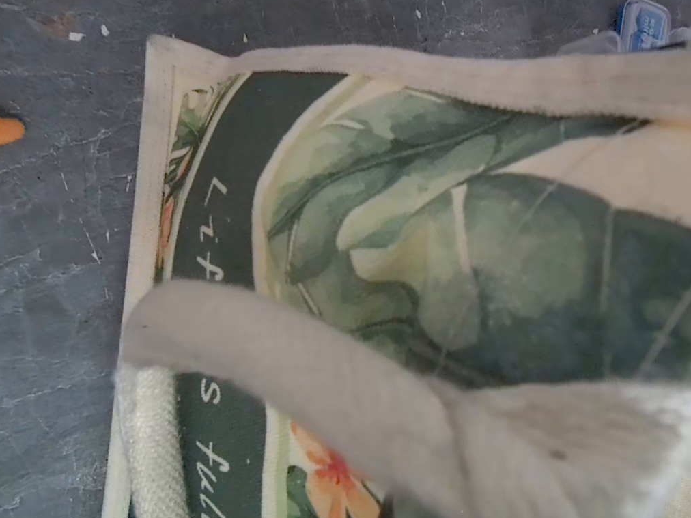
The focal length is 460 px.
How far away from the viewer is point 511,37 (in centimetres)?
33.3

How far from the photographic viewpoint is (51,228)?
0.926 ft

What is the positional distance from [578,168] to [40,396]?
316 millimetres

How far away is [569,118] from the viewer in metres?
0.074

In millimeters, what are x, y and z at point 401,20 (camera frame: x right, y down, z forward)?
(41, -153, 312)

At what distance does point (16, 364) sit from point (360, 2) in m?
0.287

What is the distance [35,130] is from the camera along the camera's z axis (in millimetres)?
275

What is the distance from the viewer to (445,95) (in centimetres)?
9.8

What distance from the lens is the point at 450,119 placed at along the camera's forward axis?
0.097m

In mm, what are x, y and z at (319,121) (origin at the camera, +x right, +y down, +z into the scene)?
(-6, -36, 130)

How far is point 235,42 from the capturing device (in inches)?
11.45

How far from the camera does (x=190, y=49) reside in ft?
0.936

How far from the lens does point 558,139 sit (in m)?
0.075

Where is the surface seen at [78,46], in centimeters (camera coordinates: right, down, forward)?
(-14.0, -10.8, 27.4)

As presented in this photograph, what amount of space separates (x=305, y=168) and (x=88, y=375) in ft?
0.760

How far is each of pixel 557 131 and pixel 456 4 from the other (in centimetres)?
28.9

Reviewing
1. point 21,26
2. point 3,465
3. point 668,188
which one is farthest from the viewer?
point 3,465

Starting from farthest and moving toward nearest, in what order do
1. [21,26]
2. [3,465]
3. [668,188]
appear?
[3,465], [21,26], [668,188]

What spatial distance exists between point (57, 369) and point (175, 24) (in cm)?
19.7

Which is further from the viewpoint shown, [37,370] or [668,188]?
[37,370]

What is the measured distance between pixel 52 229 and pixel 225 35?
14.2cm
